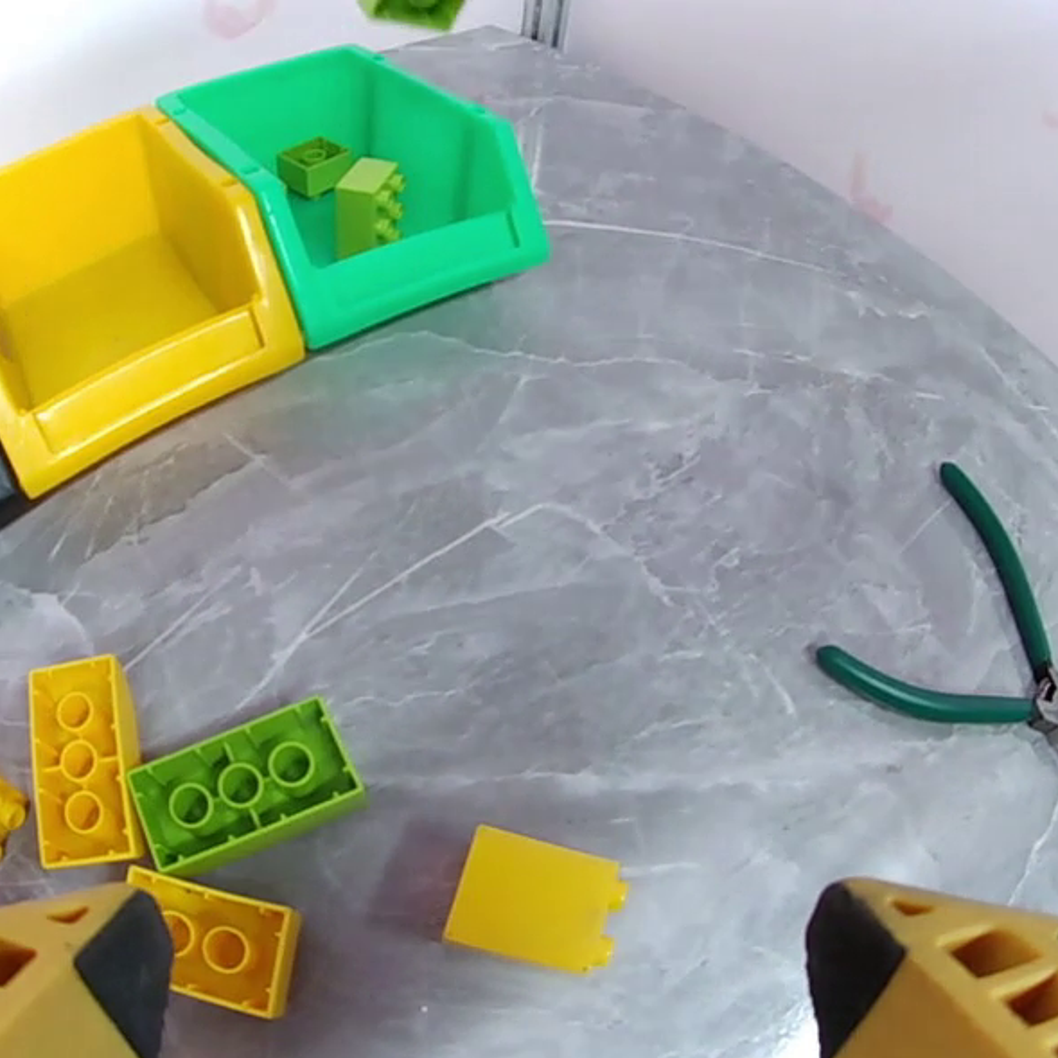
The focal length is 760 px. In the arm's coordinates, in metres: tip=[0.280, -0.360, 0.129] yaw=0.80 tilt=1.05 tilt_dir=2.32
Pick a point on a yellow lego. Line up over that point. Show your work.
Yellow lego: at (534, 899)
Going straight down, the gripper lands at: (465, 966)
Offset right in the picture ~ 0.016 m
Offset up in the picture ~ 0.017 m
Picture right, in the arm's axes = (cos(yaw), sin(yaw)) = (cos(0.80), sin(0.80)) = (0.697, 0.717)
Picture up, in the arm's axes = (-sin(yaw), cos(yaw)) = (-0.717, 0.697)
Move = offset right * picture right + offset up * picture up = 0.016 * (0.697, 0.717) + 0.017 * (-0.717, 0.697) = (-0.001, 0.023) m
Target = tip + move = (0.280, -0.360) + (-0.001, 0.023) = (0.279, -0.337) m
Distance to move = sqrt((-0.001)**2 + 0.023**2) = 0.023 m
Lined up to begin with (within 0.02 m)? 0.023 >= 0.02, so no
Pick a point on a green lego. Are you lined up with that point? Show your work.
Green lego: at (246, 787)
Going straight down, the gripper lands at: (465, 966)
Offset right in the picture ~ -0.064 m
Offset up in the picture ~ 0.048 m
Picture right, in the arm's axes = (cos(yaw), sin(yaw)) = (cos(0.80), sin(0.80)) = (0.697, 0.717)
Picture up, in the arm's axes = (-sin(yaw), cos(yaw)) = (-0.717, 0.697)
Move = offset right * picture right + offset up * picture up = -0.064 * (0.697, 0.717) + 0.048 * (-0.717, 0.697) = (-0.079, -0.012) m
Target = tip + move = (0.280, -0.360) + (-0.079, -0.012) = (0.201, -0.372) m
Distance to move = sqrt((-0.079)**2 + (-0.012)**2) = 0.080 m
Lined up (within 0.02 m)? 0.080 >= 0.02, so no
